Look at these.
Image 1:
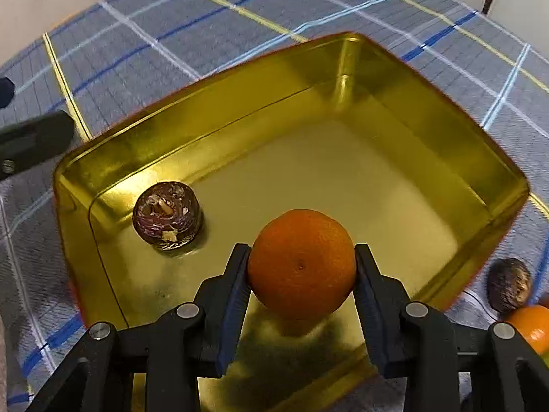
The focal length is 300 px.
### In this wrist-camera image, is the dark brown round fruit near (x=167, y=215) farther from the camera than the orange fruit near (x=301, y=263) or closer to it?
farther

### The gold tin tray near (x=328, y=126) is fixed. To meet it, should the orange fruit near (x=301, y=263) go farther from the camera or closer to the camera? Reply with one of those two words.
farther

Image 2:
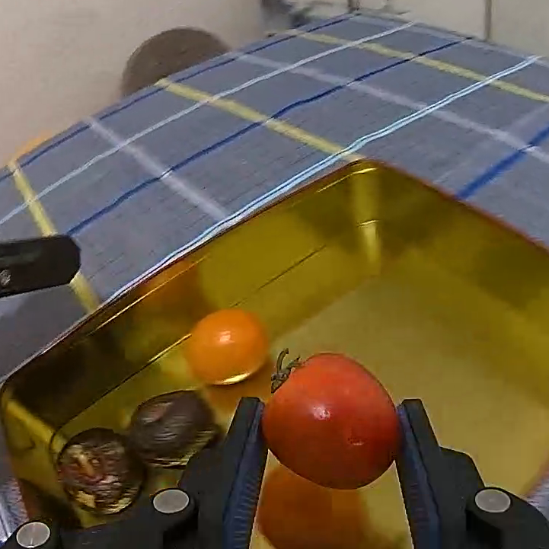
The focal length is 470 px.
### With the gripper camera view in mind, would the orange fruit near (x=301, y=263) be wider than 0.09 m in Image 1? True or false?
false

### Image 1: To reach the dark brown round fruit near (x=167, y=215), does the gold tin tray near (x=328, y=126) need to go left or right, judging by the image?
left

